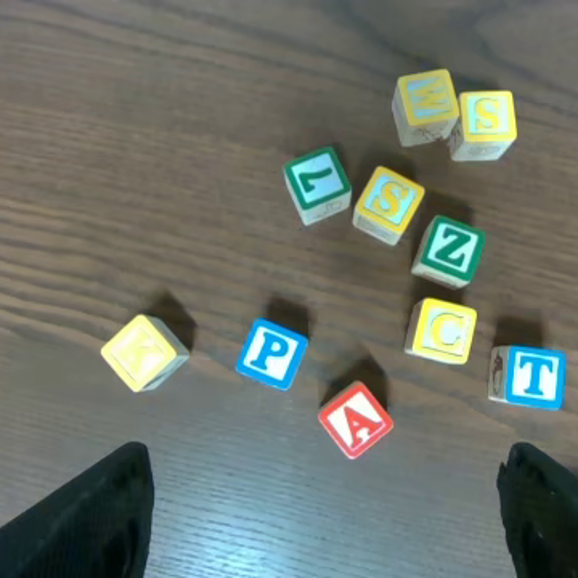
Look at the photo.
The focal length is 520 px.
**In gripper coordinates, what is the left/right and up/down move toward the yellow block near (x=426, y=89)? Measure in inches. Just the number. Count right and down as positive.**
[2.3, -1.7]

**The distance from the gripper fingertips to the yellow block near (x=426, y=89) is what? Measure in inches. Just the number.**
10.1

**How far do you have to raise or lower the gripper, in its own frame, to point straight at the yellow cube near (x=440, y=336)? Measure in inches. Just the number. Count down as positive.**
2.8

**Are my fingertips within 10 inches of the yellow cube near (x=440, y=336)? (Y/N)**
Y

